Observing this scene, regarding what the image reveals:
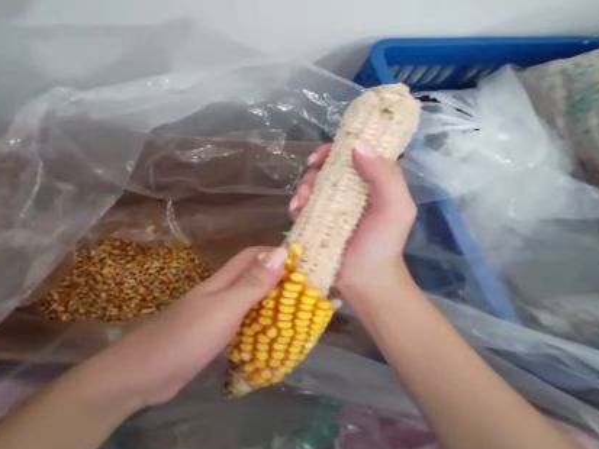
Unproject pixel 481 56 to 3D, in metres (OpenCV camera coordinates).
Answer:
(0.222, -0.277, 0.566)

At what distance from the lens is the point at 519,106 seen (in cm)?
49.2

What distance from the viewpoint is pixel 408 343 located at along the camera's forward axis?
10.30 inches

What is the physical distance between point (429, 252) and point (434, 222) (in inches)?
1.36

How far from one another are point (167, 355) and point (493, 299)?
0.273 m

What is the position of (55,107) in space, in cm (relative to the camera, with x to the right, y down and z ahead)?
(-13.6, -8.6, 22.8)

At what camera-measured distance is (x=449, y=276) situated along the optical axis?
0.404 metres

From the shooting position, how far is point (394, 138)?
0.818ft

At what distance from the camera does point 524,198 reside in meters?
0.444

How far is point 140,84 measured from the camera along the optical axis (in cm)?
26.0

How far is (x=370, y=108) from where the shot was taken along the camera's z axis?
0.818 feet

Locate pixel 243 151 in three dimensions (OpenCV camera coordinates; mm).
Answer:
(-55, -95, 432)

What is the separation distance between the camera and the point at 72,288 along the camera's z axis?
664 mm

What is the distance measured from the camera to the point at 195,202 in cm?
62.2
